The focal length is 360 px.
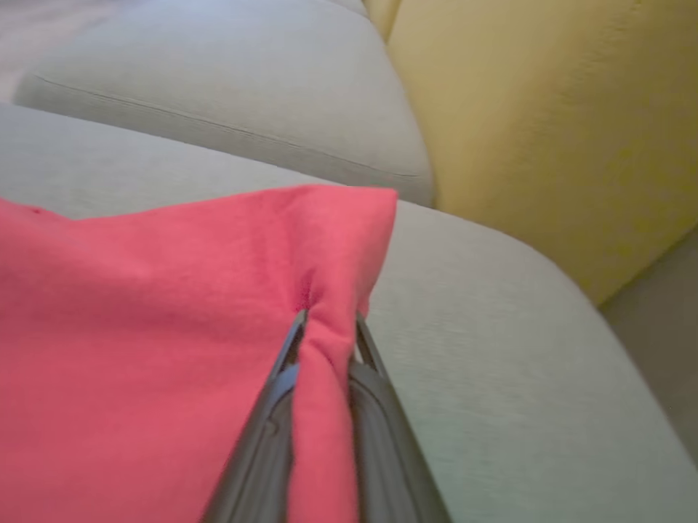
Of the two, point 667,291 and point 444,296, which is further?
point 667,291

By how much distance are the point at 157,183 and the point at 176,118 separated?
0.23 metres

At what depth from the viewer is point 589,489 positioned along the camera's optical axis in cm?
17.5

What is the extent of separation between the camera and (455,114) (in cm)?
57.2

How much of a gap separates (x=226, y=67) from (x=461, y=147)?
336 millimetres

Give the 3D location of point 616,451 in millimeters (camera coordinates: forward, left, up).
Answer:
(203, -154, -109)

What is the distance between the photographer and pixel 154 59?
0.44 metres

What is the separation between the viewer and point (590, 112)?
0.39 metres

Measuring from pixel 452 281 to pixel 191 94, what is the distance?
37.4cm

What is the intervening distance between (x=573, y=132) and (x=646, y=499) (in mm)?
355

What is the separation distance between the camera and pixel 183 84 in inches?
16.95

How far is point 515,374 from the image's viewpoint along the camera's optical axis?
0.709 ft

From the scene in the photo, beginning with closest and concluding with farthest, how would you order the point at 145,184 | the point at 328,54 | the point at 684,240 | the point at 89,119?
1. the point at 145,184
2. the point at 89,119
3. the point at 684,240
4. the point at 328,54

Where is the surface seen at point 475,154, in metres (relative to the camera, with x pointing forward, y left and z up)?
(0.492, -0.164, 0.140)

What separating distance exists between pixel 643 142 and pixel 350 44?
1.974ft

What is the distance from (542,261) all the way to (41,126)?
0.45 metres

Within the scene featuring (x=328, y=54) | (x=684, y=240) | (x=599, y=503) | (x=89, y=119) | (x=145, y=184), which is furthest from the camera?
(x=328, y=54)

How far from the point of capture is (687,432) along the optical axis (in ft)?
1.54

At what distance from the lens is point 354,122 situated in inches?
19.55

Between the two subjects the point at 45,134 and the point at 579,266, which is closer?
the point at 45,134

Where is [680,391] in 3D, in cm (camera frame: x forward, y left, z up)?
(46.9, -43.5, -17.1)

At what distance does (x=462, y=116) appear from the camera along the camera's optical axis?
0.55 meters

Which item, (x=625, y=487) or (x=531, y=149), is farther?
(x=531, y=149)
